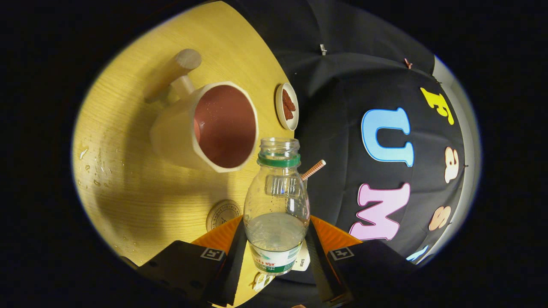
Q1. Measure how far the spot at pixel (315,206) and the cup @ (205,128) are from each other.
A1. 23 in

Q2. is the cup @ (205,128) closer than 10 in to the camera
Return a boolean.
A2. True

Q3. What's the distance from my viewpoint to the spot at pixel (224,201)?
A3. 9 in

Q4. How far is the spot at pixel (341,206) located from the spot at pixel (175,179)?
A4. 24 in

Q5. What's the distance to the spot at pixel (315,206) from the camera position?
A5. 23 in

Q6. is the camera less than 10 in away from the spot at pixel (354,121)
Return a boolean.
A6. False

Q7. Is the spot at pixel (341,206) nearer to the camera than the spot at pixel (175,179), or the other way round?
A7. The spot at pixel (175,179)

Q8. Which of the two, the spot at pixel (267,234) or the spot at pixel (235,184), is further from the camera?
A8. The spot at pixel (235,184)

